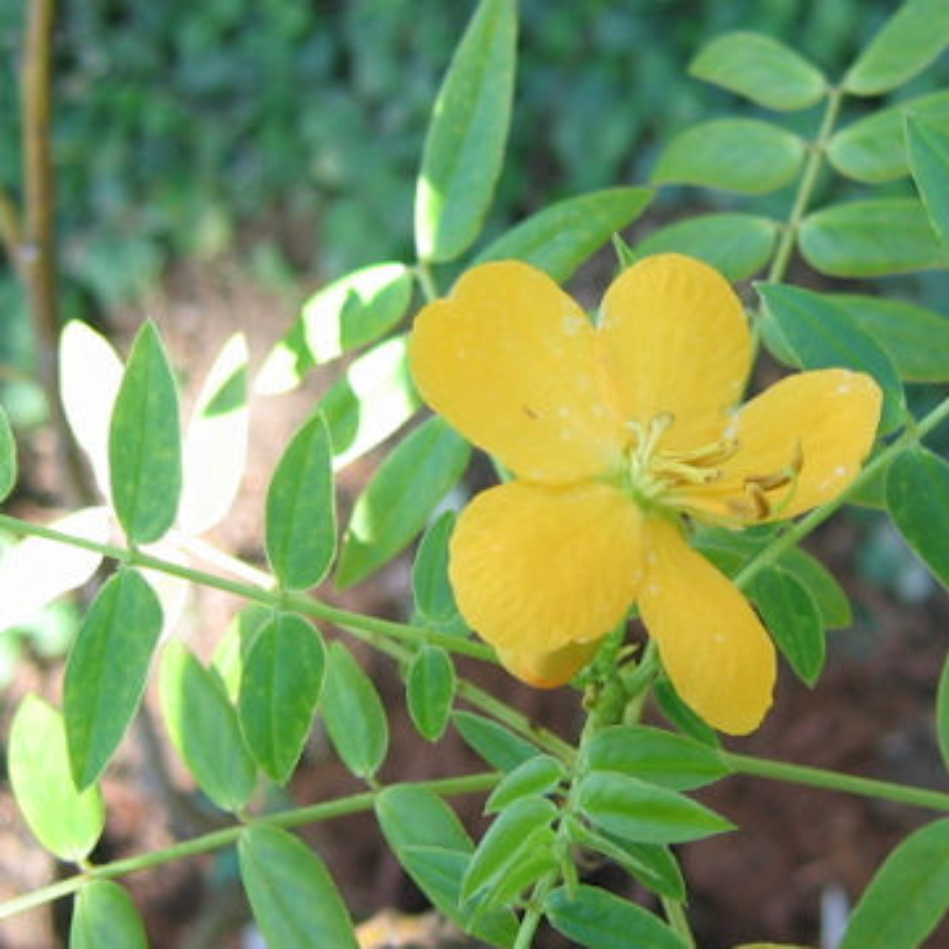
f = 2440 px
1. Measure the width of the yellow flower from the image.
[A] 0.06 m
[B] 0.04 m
B
